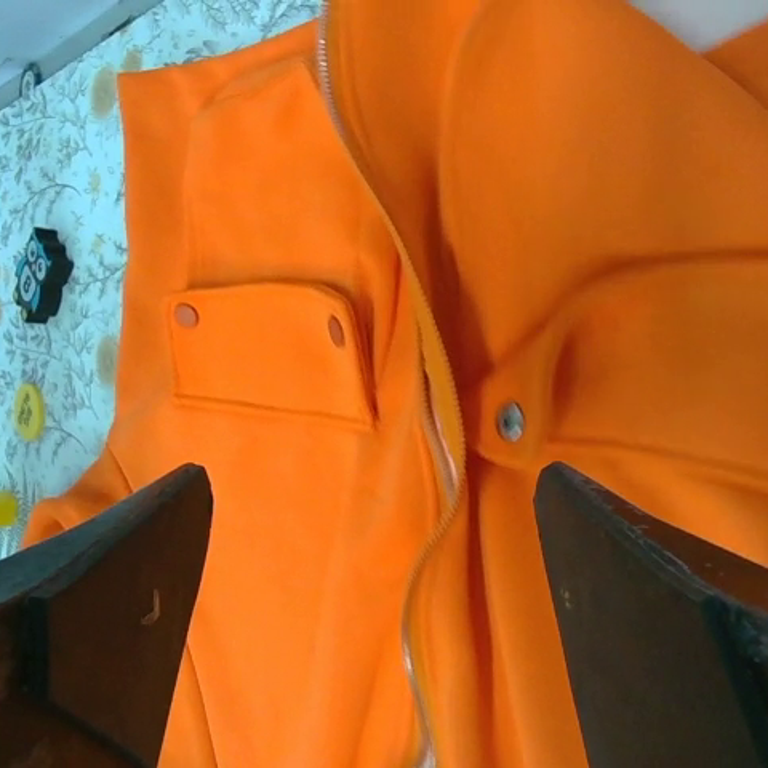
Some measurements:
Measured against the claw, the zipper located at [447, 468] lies right.
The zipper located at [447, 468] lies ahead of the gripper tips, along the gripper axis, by 7 cm.
